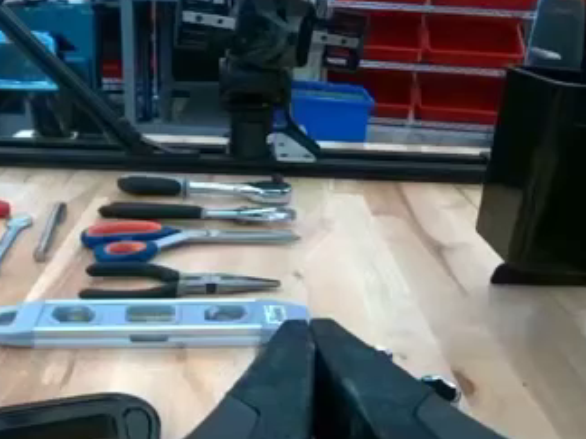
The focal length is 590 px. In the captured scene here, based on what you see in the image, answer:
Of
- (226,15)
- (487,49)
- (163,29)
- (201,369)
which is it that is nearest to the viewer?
(201,369)

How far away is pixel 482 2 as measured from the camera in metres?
3.39

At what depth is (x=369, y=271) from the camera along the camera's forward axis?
51.9 centimetres

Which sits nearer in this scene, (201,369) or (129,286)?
(201,369)

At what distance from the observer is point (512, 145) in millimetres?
432

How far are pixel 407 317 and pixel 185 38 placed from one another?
1.082ft

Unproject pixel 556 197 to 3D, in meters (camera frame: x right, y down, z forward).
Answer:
(0.174, -0.014, 0.403)

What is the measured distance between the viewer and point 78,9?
8.144 ft

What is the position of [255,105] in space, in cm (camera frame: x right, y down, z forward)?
(-4.7, -13.9, 72.2)

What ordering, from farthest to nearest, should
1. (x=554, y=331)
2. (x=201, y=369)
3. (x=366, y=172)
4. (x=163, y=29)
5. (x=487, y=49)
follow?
1. (x=487, y=49)
2. (x=163, y=29)
3. (x=366, y=172)
4. (x=554, y=331)
5. (x=201, y=369)

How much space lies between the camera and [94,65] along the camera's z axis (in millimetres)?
2579

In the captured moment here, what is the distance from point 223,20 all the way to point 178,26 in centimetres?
4.3

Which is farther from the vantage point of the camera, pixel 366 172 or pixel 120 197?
pixel 366 172

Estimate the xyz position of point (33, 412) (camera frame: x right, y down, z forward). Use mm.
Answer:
(-142, 105, 304)

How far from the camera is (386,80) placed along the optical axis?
3.59 meters

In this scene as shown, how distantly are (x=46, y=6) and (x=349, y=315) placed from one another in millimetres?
2488

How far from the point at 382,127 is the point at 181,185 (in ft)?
10.35

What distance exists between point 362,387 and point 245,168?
679 millimetres

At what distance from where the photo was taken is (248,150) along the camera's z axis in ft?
2.43

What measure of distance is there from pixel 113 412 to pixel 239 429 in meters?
0.27

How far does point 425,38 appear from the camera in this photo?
345.7 centimetres

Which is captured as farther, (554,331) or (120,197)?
(120,197)

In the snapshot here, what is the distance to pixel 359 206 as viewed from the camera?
0.67 metres
